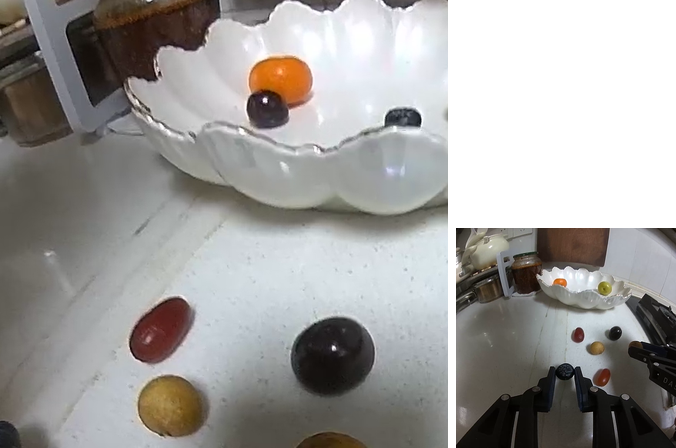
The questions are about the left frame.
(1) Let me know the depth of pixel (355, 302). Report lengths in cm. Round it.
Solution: approximately 19 cm
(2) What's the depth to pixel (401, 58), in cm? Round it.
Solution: approximately 36 cm
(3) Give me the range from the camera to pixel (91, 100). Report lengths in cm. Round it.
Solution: approximately 41 cm
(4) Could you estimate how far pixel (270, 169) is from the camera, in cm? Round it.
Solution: approximately 19 cm
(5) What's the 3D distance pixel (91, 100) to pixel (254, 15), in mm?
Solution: approximately 186 mm
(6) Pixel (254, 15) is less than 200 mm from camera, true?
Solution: nope
